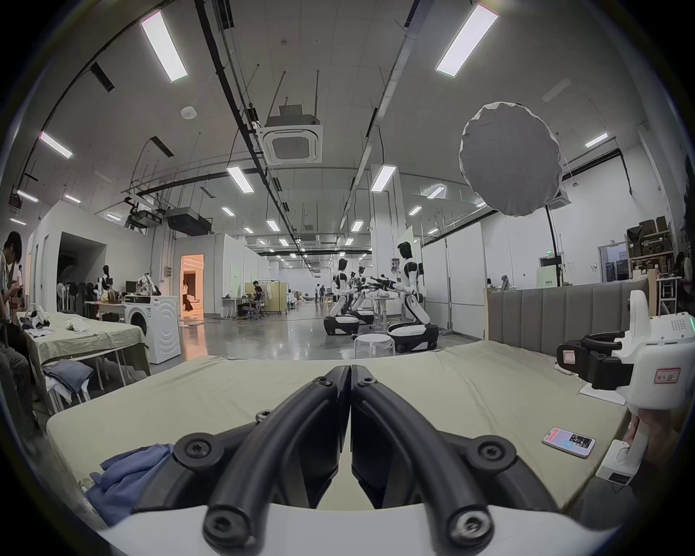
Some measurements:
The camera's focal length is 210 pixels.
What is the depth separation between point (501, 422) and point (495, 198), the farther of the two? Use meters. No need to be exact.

0.9

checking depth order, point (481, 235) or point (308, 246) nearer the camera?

point (481, 235)

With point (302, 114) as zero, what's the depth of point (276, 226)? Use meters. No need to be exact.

5.4

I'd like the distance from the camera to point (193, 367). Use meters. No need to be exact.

0.8

